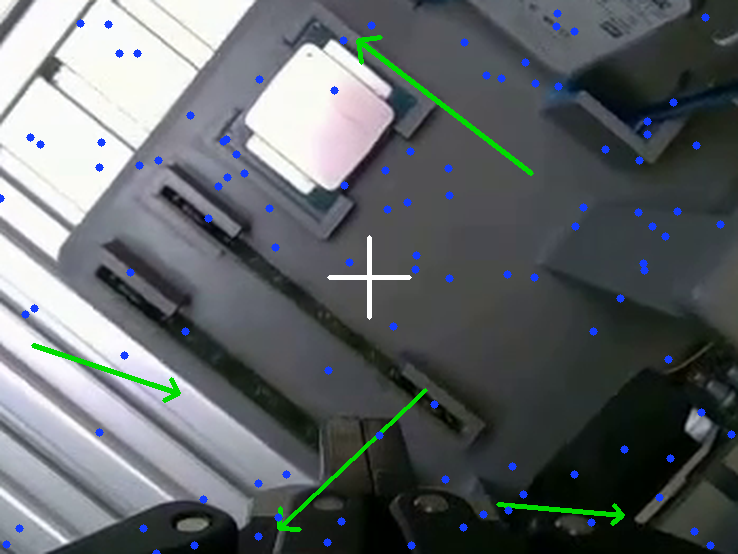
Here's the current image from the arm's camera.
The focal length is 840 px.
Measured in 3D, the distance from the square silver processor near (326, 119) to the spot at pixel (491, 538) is 0.206 m.
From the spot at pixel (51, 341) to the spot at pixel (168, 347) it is 0.046 m.
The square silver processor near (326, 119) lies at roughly 0.292 m from the camera.
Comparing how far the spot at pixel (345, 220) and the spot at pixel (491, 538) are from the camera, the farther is the spot at pixel (345, 220).
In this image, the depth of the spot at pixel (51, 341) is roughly 0.316 m.
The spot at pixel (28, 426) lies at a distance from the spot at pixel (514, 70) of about 0.231 m.
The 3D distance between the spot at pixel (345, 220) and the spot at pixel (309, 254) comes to 0.018 m.
